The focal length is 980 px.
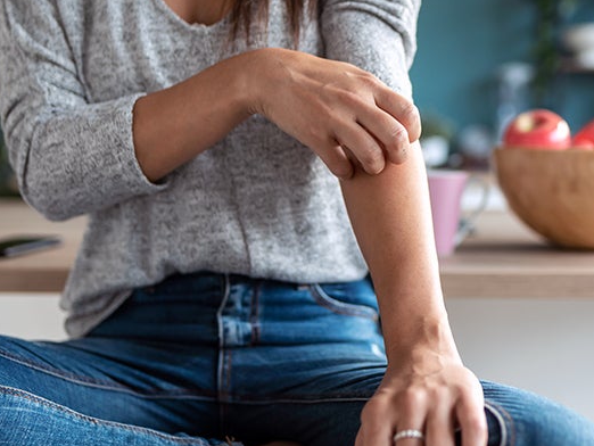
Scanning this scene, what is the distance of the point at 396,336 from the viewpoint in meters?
0.82

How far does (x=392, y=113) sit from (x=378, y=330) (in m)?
0.45

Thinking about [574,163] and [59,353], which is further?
[574,163]

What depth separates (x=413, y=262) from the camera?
0.88 metres

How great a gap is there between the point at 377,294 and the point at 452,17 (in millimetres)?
4210

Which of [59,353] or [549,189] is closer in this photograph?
[59,353]

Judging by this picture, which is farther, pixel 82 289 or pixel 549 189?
pixel 549 189

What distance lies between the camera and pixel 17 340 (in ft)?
3.13

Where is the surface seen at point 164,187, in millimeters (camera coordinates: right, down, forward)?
(-142, -38, 1051)

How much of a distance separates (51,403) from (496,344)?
0.73 metres

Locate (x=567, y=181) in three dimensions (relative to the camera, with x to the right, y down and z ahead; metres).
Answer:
(0.36, -0.05, 1.28)

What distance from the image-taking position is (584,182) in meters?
1.27

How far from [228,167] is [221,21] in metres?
0.17

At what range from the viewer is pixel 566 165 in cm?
127

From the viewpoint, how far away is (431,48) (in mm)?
4917

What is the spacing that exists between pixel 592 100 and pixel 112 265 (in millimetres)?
4190

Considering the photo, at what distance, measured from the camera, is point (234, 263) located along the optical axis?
1.03 meters

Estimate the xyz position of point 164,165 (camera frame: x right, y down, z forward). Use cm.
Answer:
(-14, -6, 102)

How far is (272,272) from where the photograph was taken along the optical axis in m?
1.03

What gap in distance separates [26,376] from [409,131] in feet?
1.37

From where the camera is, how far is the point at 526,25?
4867 mm
